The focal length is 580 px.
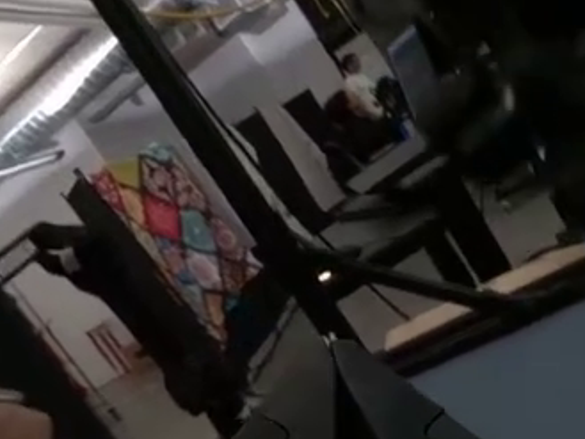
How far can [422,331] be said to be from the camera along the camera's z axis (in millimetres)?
836

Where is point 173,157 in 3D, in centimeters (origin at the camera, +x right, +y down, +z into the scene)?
(-80.1, -41.2, 389.0)

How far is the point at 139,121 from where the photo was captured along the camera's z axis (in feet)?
16.725

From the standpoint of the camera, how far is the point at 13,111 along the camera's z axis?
475.0cm

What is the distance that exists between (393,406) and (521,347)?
67.7 centimetres

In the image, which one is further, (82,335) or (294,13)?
(294,13)

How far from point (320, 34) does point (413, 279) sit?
453.9 cm

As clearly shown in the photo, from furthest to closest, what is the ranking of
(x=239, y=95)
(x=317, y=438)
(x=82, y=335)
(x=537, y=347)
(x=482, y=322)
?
(x=239, y=95)
(x=82, y=335)
(x=482, y=322)
(x=537, y=347)
(x=317, y=438)

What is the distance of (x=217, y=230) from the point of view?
3.913 m

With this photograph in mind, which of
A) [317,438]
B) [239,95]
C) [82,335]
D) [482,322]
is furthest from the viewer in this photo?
[239,95]

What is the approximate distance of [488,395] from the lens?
632 mm

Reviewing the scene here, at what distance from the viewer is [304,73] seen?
16.323 ft

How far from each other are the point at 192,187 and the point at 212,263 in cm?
53.1

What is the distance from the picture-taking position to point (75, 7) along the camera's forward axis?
14.177 ft

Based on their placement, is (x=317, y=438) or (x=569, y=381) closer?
(x=317, y=438)

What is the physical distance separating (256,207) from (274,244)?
5.5 centimetres

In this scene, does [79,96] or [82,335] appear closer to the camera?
[82,335]

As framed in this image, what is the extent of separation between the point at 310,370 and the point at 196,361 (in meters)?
0.818

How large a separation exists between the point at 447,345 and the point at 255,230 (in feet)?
0.987

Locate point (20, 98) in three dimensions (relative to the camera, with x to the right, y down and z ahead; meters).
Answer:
(-2.247, -0.992, 4.764)

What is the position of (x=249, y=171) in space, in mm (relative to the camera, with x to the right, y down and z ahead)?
(-56, -61, 754)

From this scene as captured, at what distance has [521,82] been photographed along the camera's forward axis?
27.9 cm

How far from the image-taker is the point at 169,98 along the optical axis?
2.433 ft
